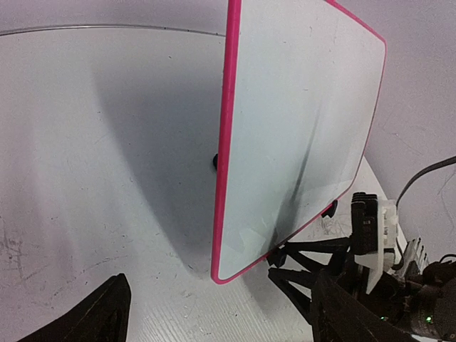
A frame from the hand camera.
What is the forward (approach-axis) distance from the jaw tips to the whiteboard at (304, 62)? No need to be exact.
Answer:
5 inches
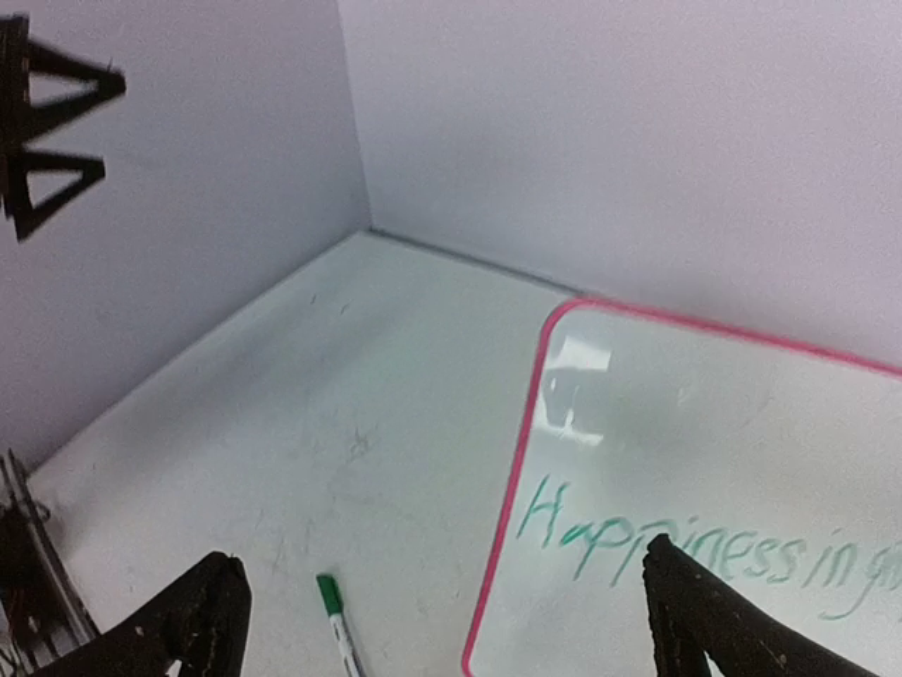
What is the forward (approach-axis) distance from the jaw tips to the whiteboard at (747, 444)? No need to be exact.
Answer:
5 inches
